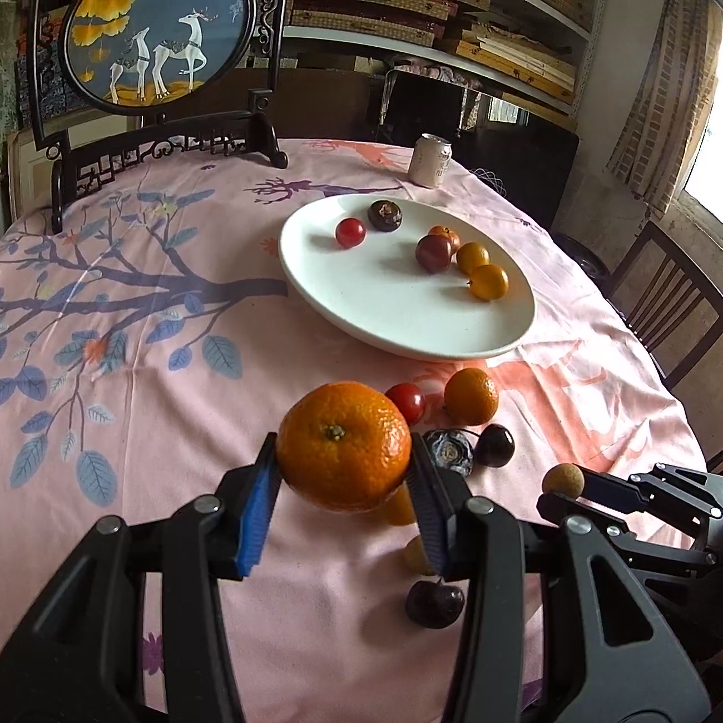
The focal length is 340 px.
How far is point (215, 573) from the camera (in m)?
0.06
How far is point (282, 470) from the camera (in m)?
0.10
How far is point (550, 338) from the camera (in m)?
0.31
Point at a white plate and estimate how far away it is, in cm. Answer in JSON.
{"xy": [371, 290], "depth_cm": 30.6}
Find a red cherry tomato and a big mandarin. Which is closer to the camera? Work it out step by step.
Red cherry tomato: at (408, 397), depth ≈ 21.4 cm
Big mandarin: at (343, 440), depth ≈ 9.8 cm
Depths: 9.8 < 21.4
Answer: big mandarin
